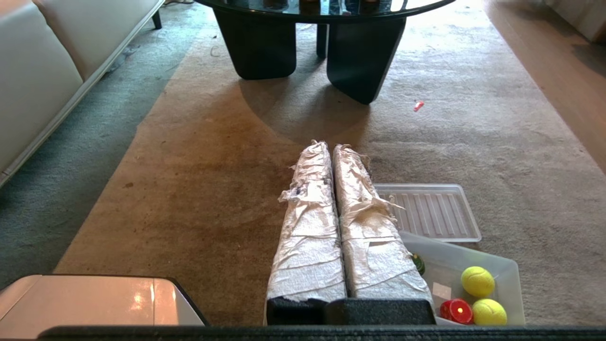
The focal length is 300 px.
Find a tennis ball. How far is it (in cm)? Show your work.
Pixel: (476, 277)
Opposite edges: (467, 292), (488, 271)
Apparent size = √((488 − 467)² + (292 − 271)²) = 30 px
True size ≈ 6.4 cm
Depth = focal length × true size / apparent size = 300 × 6.4 / 30 = 64.0 cm
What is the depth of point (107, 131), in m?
1.046
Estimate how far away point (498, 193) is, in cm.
88.8
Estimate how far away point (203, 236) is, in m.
0.796
